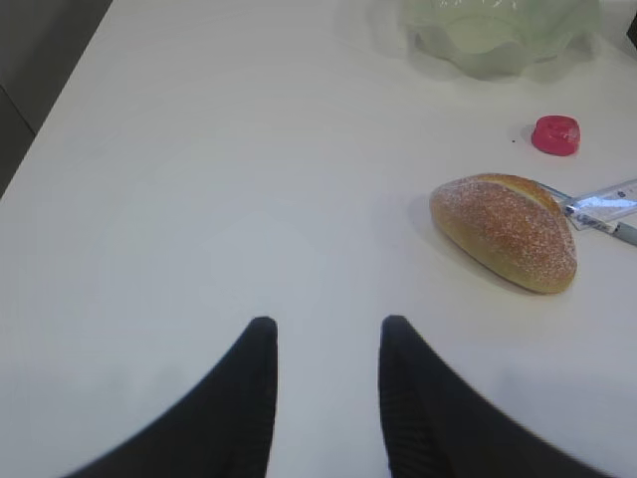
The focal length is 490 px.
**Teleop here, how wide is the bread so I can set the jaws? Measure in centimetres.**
7.0

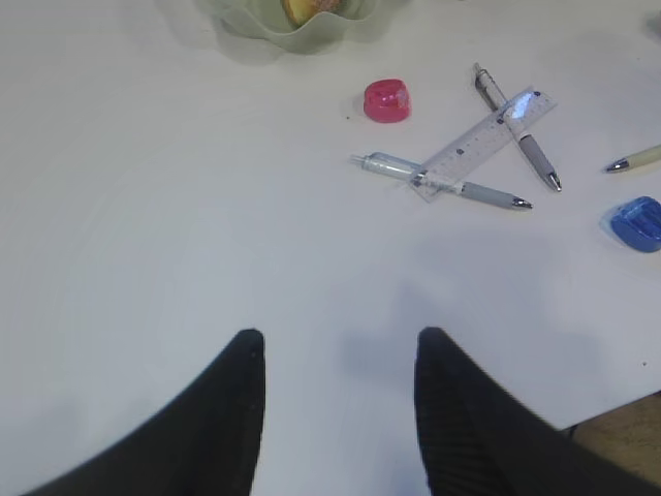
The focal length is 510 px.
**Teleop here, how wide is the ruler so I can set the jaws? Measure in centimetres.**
2.9

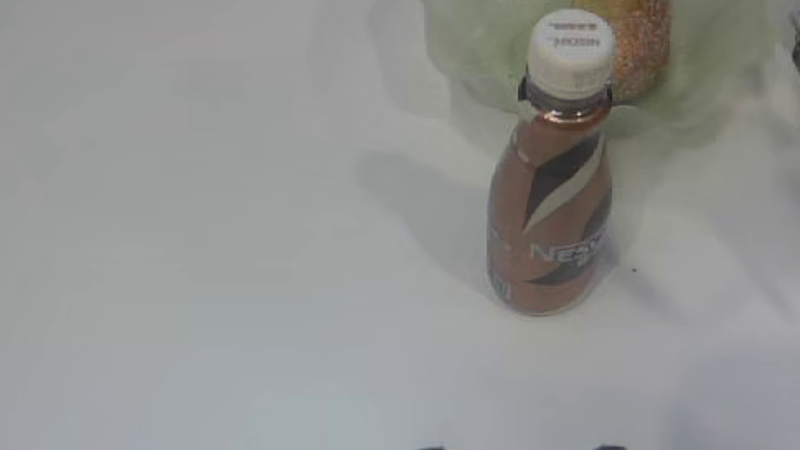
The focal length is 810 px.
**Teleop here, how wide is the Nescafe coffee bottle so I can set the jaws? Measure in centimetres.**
4.6

